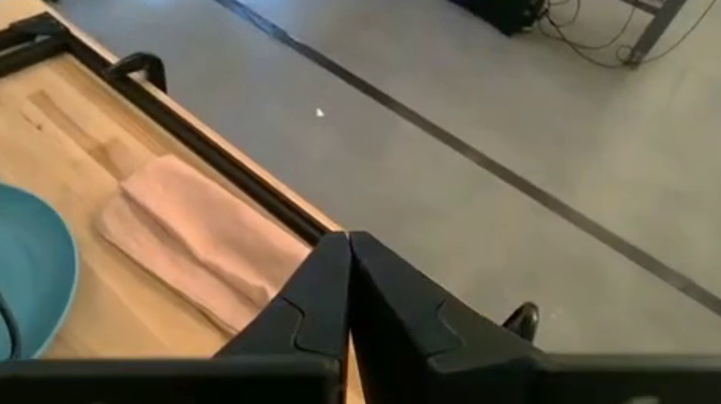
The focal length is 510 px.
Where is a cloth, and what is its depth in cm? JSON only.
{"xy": [204, 246], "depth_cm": 54.4}
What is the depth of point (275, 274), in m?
0.523
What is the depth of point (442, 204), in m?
1.812
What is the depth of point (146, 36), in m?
2.310
